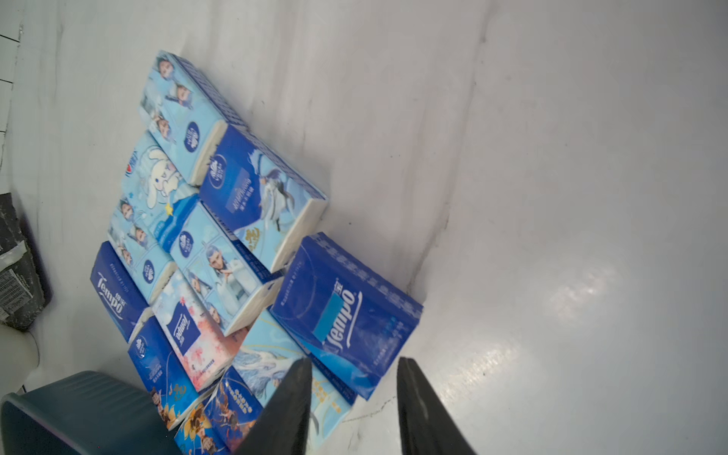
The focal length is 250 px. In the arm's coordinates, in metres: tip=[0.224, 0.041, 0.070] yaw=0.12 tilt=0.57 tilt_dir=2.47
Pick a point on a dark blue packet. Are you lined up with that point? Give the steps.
Dark blue packet: at (345, 311)
Spot straight below the gripper: (381, 334)
Offset right in the image ≈ -0.019 m
Offset up in the image ≈ 0.008 m
Image right, in the arm's axes = (cos(yaw), sin(yaw)) = (cos(0.12), sin(0.12)) = (0.993, 0.120)
Image up, in the arm's axes = (-sin(yaw), cos(yaw)) = (-0.120, 0.993)
Move = offset right × image right + offset up × image up = -0.019 × (0.993, 0.120) + 0.008 × (-0.120, 0.993) = (-0.020, 0.006) m
Target = tip + move = (0.224, 0.041) + (-0.020, 0.006) = (0.204, 0.047) m
Distance to move = √((-0.020)² + 0.006²) = 0.021 m
Lined up (within 0.02 m)? 0.021 ≥ 0.02, so no
